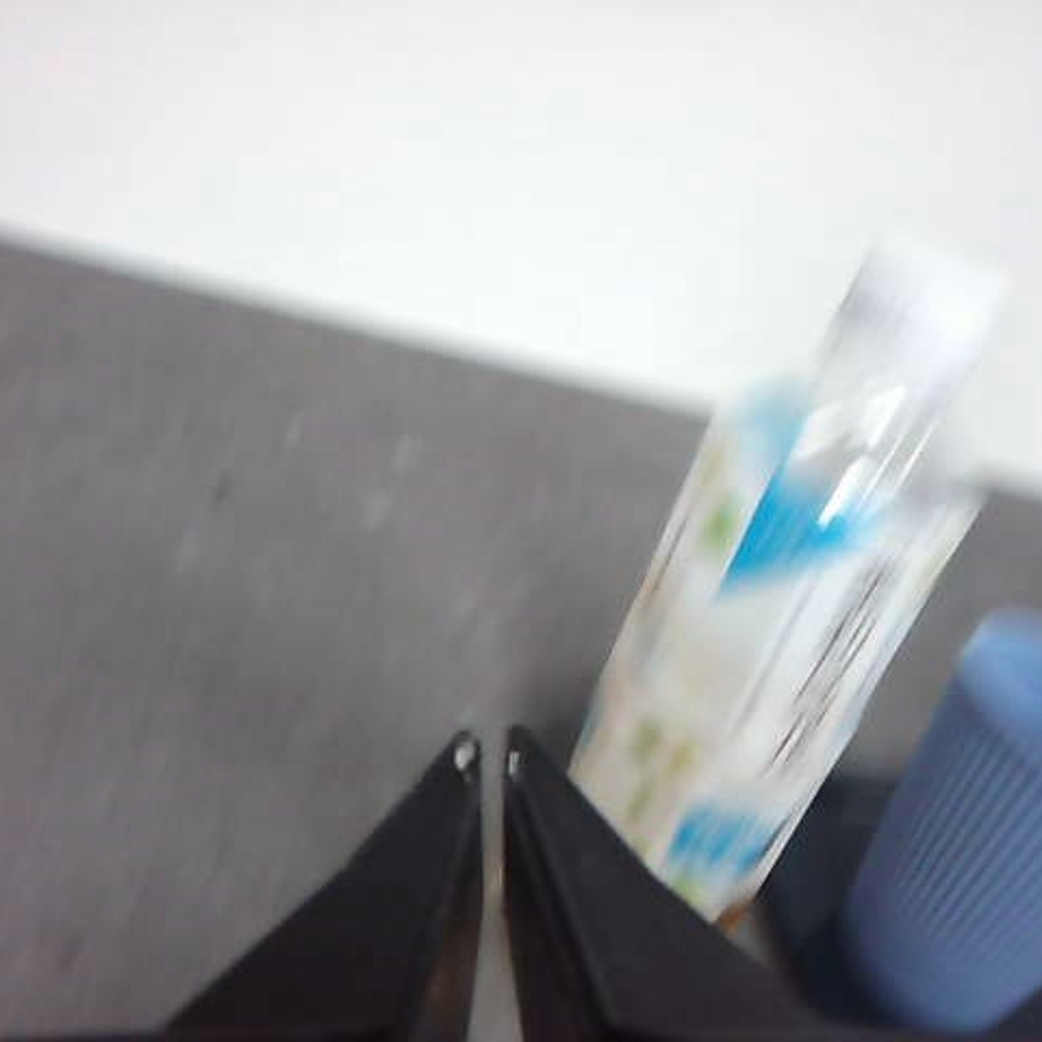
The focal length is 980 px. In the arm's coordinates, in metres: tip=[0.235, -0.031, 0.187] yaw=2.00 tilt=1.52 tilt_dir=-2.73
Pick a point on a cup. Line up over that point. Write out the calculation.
Cup: pixel (1014, 854)
Where the gripper would land: below the picture
Offset right in the picture ≈ 0.178 m
Offset up in the picture ≈ 0.122 m
Picture right, in the arm's axes = (cos(yaw), sin(yaw)) = (cos(2.00), sin(2.00)) = (-0.416, 0.909)
Picture up, in the arm's axes = (-sin(yaw), cos(yaw)) = (-0.909, -0.416)
Move = offset right × picture right + offset up × picture up = 0.178 × (-0.416, 0.909) + 0.122 × (-0.909, -0.416) = (-0.185, 0.111) m
Goal = tip + move = (0.235, -0.031) + (-0.185, 0.111) = (0.050, 0.080) m
Distance to move = √((-0.185)² + 0.111²) = 0.216 m
Lined up already (within 0.02 m)? 0.216 ≥ 0.02, so no
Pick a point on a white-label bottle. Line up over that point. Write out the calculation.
White-label bottle: pixel (786, 598)
Where the gripper would land: below the picture
Offset right in the picture ≈ 0.070 m
Offset up in the picture ≈ 0.095 m
Picture right, in the arm's axes = (cos(yaw), sin(yaw)) = (cos(2.00), sin(2.00)) = (-0.416, 0.909)
Picture up, in the arm's axes = (-sin(yaw), cos(yaw)) = (-0.909, -0.416)
Move = offset right × picture right + offset up × picture up = 0.070 × (-0.416, 0.909) + 0.095 × (-0.909, -0.416) = (-0.115, 0.024) m
Goal = tip + move = (0.235, -0.031) + (-0.115, 0.024) = (0.120, -0.007) m
Distance to move = √((-0.115)² + 0.024²) = 0.117 m
Lined up already (within 0.02 m)? 0.117 ≥ 0.02, so no
